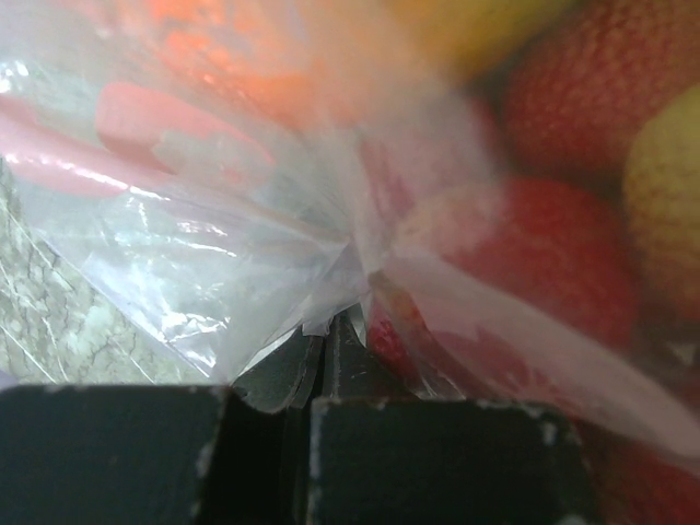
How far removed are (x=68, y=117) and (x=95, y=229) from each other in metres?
0.04

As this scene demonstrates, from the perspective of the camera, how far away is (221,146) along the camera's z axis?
13.9cm

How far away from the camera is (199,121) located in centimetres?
13.8

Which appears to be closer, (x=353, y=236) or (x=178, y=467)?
(x=178, y=467)

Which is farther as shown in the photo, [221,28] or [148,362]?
[148,362]

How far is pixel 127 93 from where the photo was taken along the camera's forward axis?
0.471ft

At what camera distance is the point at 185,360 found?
7.50 inches

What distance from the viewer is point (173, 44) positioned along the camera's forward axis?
12.6cm

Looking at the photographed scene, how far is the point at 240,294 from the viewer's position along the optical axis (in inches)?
6.37

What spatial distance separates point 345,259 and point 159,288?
9.1cm

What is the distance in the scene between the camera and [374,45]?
102mm

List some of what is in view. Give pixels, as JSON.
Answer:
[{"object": "clear bag", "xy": [220, 275]}]

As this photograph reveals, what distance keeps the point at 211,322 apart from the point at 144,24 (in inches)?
4.19

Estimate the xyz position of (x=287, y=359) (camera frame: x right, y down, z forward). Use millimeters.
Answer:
(-14, 21, 95)

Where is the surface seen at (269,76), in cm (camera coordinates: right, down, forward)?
(-2.2, -5.3, 11.8)

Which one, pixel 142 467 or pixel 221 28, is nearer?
pixel 142 467

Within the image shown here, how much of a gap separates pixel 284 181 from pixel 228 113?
2.7 centimetres

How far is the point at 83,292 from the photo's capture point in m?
0.19
